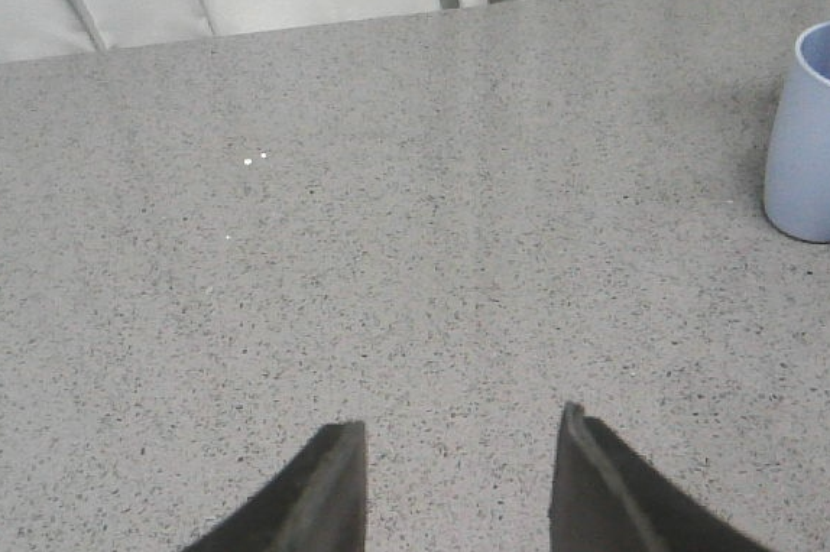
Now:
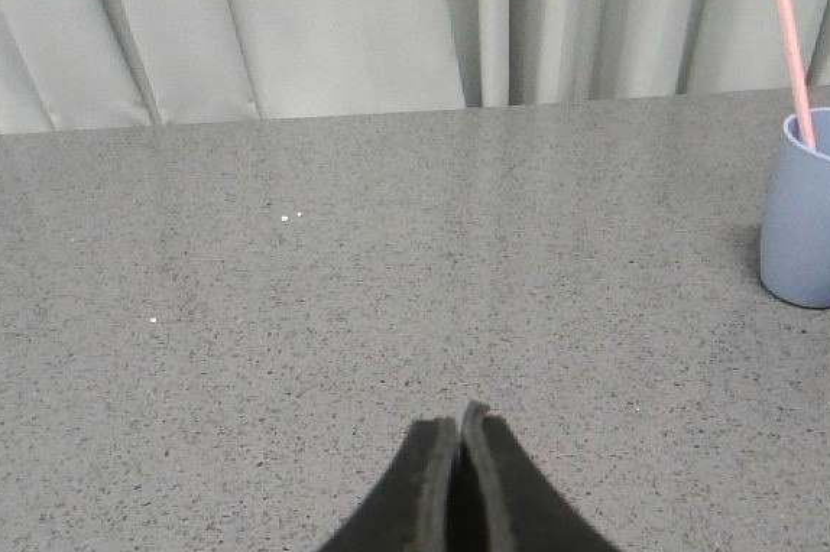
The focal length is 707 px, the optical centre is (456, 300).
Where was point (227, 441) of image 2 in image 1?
[205, 434]
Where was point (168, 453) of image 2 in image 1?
[144, 450]
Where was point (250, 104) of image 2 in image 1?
[201, 20]
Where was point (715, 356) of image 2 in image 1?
[715, 307]
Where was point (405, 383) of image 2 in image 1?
[388, 357]
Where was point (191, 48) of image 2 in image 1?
out of view
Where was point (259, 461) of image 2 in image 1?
[240, 456]
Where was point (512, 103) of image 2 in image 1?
[492, 0]
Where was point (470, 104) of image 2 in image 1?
[446, 5]
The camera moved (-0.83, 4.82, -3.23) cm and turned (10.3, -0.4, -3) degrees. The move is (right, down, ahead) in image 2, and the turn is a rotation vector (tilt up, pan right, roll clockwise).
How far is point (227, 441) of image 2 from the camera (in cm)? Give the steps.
In image 1: (205, 434)
Lens distortion: small
With the camera's turn undone = (205, 434) rotated by (-10.3, 0.4, 3) degrees = (188, 557)
Shift in y = 557 - 441 = 116 px
Pixels from centre = 557 - 300 = 257 px
Depth = (focal length · move down - pixels from centre · move ahead) / shift = (707 · 4.82 - 257 · (-3.23)) / 116 = (3407.74 - (-830.11)) / 116 = 4237.85 / 116 = 36.5 cm
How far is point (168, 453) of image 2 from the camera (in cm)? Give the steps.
In image 1: (144, 450)
Lens distortion: small
With the camera's turn undone = (144, 450) rotated by (-10.3, 0.4, 3) degrees = (122, 571)
Shift in y = 571 - 453 = 118 px
Pixels from centre = 571 - 300 = 271 px
Depth = (focal length · move down - pixels from centre · move ahead) / shift = (707 · 4.82 - 271 · (-3.23)) / 118 = (3407.74 - (-875.33)) / 118 = 4283.07 / 118 = 36.3 cm
